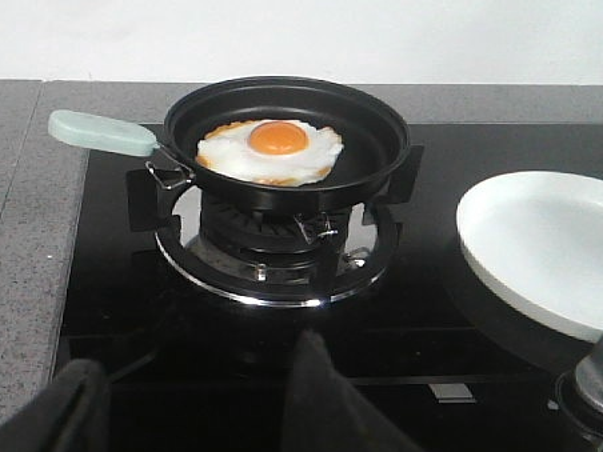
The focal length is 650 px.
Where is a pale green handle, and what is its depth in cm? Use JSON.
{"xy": [76, 128], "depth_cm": 37.0}
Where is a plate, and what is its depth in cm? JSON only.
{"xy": [547, 238], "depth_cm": 48.5}
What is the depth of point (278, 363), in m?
0.390
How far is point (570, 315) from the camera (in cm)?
42.1
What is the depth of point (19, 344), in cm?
40.1
